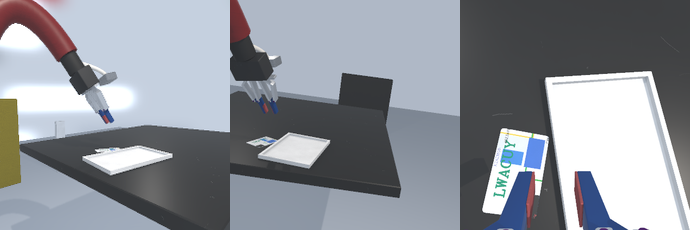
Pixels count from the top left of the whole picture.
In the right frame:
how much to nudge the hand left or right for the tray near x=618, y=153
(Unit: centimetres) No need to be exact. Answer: right 8 cm
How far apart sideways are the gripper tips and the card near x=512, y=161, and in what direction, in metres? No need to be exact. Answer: left 0.05 m
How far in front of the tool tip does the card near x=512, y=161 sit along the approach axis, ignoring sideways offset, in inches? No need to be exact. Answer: roughly 3 in
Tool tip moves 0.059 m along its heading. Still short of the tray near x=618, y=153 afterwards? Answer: yes
